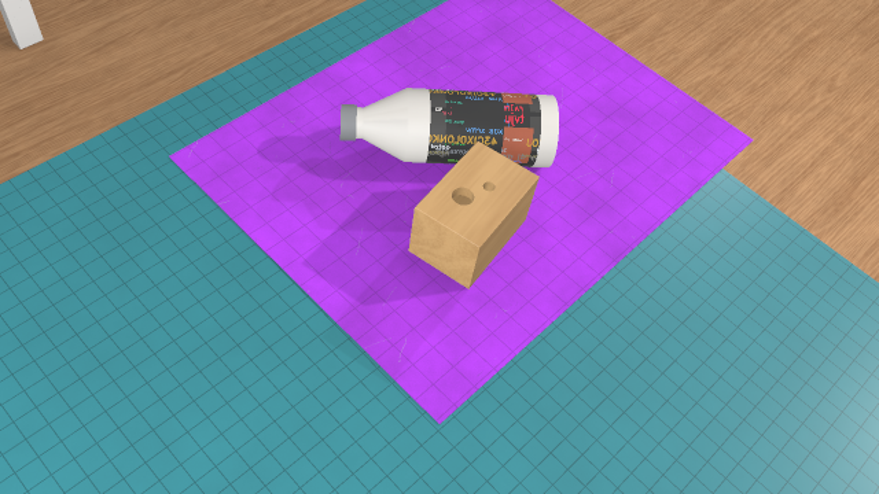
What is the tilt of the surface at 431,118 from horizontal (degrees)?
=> about 32 deg
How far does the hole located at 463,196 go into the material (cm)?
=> about 1 centimetre
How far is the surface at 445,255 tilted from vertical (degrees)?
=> about 0 deg
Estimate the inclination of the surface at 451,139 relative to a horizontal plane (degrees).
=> about 62 deg
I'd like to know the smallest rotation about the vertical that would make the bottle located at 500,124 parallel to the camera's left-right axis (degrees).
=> about 2 deg
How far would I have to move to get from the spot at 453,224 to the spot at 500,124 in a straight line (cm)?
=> about 11 centimetres
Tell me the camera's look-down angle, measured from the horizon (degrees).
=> about 54 deg
